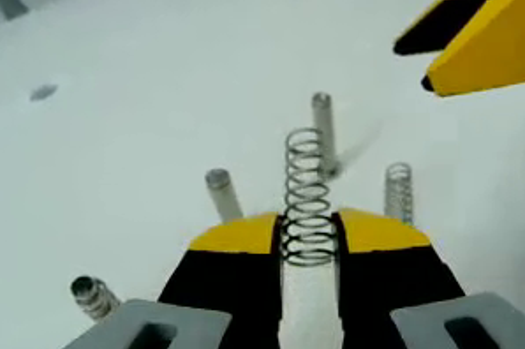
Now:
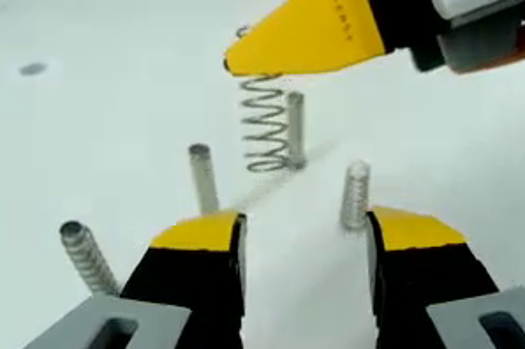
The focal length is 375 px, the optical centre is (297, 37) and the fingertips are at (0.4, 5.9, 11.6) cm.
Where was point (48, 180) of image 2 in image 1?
[67, 208]
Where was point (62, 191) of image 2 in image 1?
[80, 224]
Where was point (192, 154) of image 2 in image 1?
[210, 183]
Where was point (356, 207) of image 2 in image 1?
[400, 209]
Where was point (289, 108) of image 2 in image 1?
[317, 112]
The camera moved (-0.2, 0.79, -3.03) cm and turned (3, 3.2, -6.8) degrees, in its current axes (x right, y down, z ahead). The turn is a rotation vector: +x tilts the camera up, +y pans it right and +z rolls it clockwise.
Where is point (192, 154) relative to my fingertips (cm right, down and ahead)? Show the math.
Same point in image 1: (210, 183)
Lens distortion: significant, but it mostly cancels in the depth
Corrected for the turn = (210, 183) rotated by (-3, -3.2, 6.8) degrees = (167, 196)
Shift in y = 196 - 154 = 42 px
Pixels from centre = 196 - 37 = 159 px
Depth = (focal length * move down - pixels from centre * move ahead) / shift = (375 * 0.79 - 159 * (-3.03)) / 42 = (296.25 - (-481.77)) / 42 = 778.02 / 42 = 18.5 cm
Right of the camera ~ -5.5 cm
Down from the camera ~ 6.1 cm
Offset = (right, down, depth) - fingertips = (-5.5, 6.1, 18.5) - (0.4, 5.9, 11.6) = (-5.9, 0.2, 6.9) cm
Between the fingers? no
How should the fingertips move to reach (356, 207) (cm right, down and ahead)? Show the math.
Same point in image 1: (400, 209)
Lens distortion: too large to triangulate
Depth ~ 21.1 cm
Right of the camera ~ 3.6 cm
Down from the camera ~ 10.4 cm
Offset = (right, down, depth) - fingertips = (3.6, 10.4, 21.1) - (0.4, 5.9, 11.6) = (3.2, 4.5, 9.5) cm
Between the fingers? no
